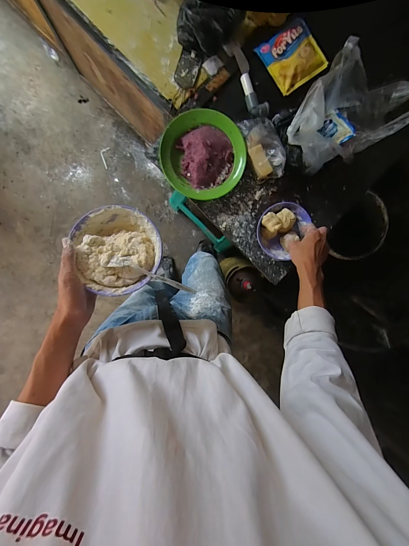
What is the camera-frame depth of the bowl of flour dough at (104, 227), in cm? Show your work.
Opposite edges: (68, 237), (160, 237)
Physical size across the view: about 15.5 cm
Size in the image = 160 - 68 = 92 px
Focal length: about 250 px
Depth = focal length * physical size / size in the image = 250 * 15.5 / 92 = 42.1 cm
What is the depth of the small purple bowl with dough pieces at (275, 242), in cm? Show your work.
Opposite edges: (296, 203), (265, 253)
Physical size across the view: about 15.6 cm
Size in the image = sqrt((296 - 265)^2 + (253 - 203)^2) = 59 px
Depth = focal length * physical size / size in the image = 250 * 15.6 / 59 = 66.1 cm
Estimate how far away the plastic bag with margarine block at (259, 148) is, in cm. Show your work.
Opposite edges: (254, 118), (275, 178)
Physical size across the view: about 16.2 cm
Size in the image = sqrt((275 - 254)^2 + (178 - 118)^2) = 64 px
Depth = focal length * physical size / size in the image = 250 * 16.2 / 64 = 63.3 cm
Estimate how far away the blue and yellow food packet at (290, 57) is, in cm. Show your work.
Opposite edges: (269, 74), (315, 40)
Physical size across the view: about 14.4 cm
Size in the image = sqrt((315 - 269)^2 + (74 - 40)^2) = 57 px
Depth = focal length * physical size / size in the image = 250 * 14.4 / 57 = 63.2 cm
